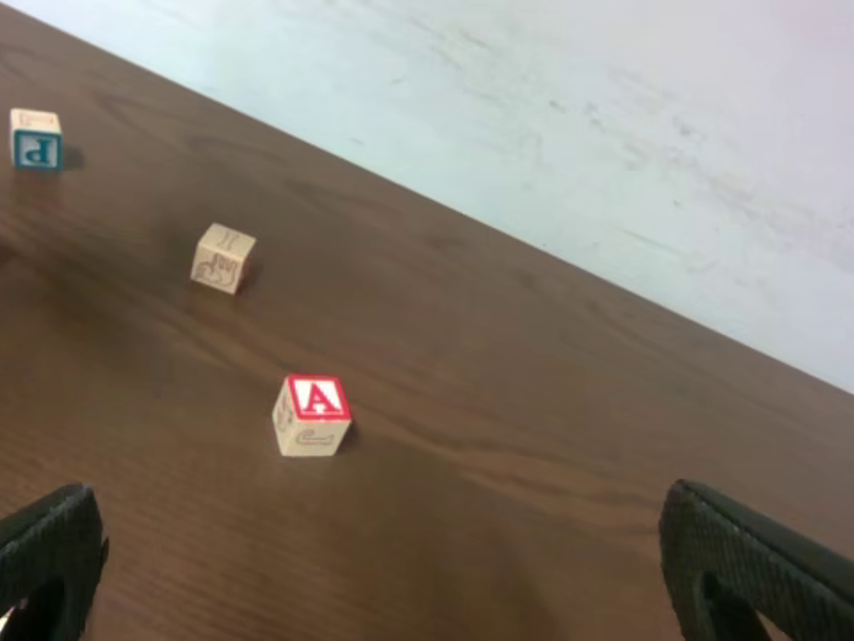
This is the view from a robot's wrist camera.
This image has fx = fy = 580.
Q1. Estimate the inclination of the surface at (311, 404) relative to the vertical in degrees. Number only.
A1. 89

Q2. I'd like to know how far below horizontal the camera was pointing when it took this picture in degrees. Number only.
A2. 33

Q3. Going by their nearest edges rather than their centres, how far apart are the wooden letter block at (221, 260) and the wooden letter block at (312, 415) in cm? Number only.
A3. 9.6

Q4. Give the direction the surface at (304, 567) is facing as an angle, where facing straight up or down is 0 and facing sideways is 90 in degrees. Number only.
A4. 0

